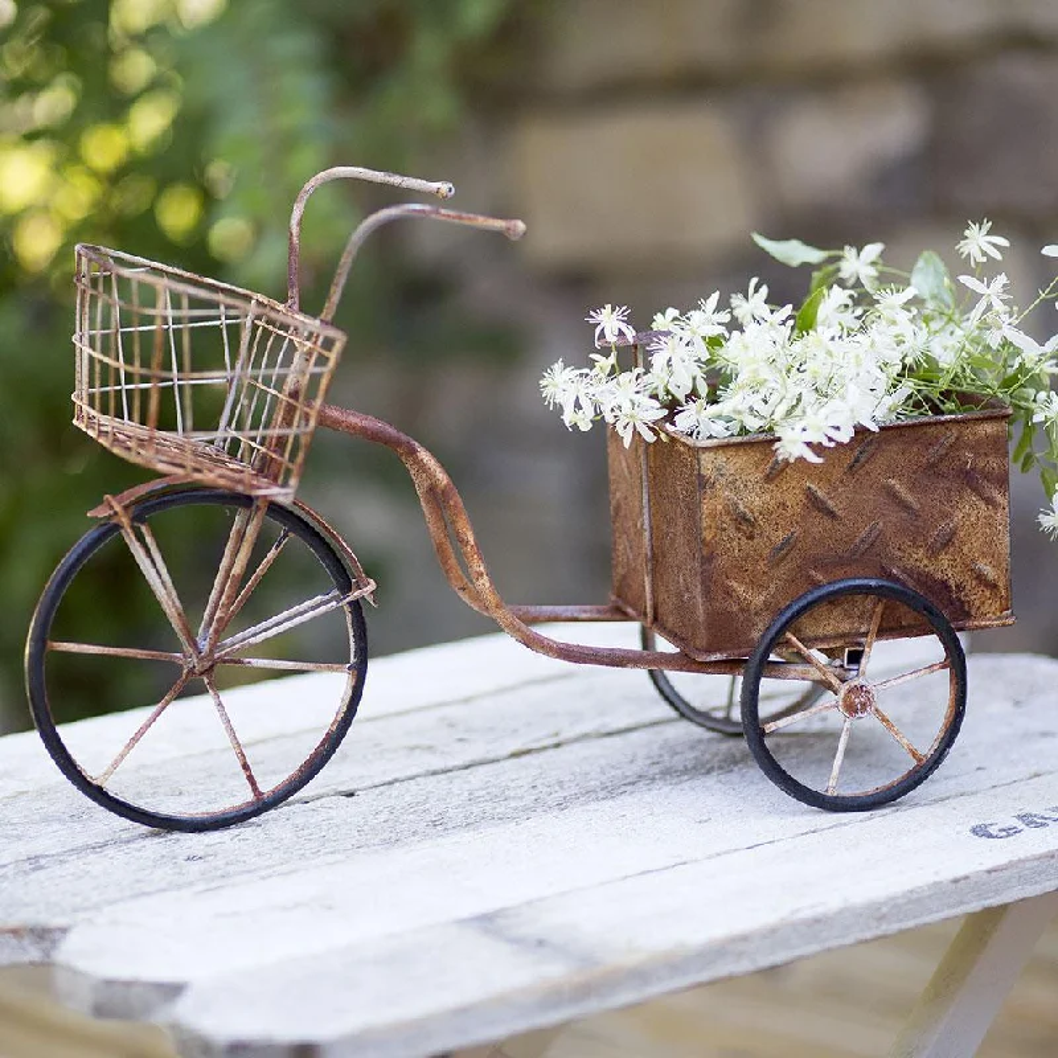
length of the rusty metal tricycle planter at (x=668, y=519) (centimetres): 39.7
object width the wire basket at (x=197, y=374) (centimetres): 11.0
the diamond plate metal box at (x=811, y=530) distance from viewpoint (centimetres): 100.5
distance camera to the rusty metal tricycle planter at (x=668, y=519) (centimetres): 102.5
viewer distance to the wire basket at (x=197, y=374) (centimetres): 94.3
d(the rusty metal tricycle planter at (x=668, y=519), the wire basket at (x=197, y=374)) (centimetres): 21.6
